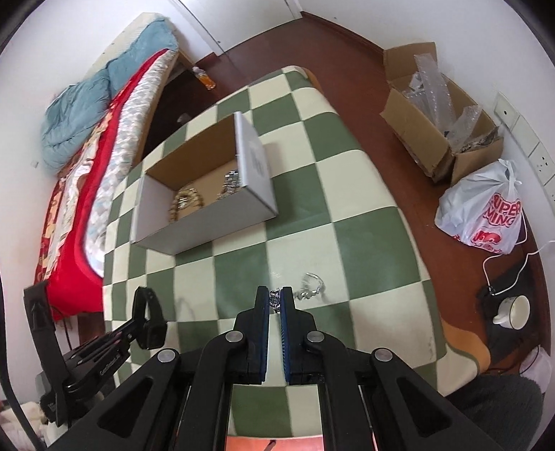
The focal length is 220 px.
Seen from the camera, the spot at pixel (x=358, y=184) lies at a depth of 22.6 cm.
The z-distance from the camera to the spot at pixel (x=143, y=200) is 27.6 cm.
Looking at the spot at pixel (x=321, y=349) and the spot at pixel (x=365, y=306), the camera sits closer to the spot at pixel (x=321, y=349).
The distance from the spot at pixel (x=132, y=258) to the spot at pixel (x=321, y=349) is 41.1 cm.
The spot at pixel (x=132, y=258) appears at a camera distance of 35.2 cm.
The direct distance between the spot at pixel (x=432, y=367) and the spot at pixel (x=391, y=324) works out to 6.6 cm.
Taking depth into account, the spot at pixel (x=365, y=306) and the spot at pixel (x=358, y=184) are 12.7 cm apart.
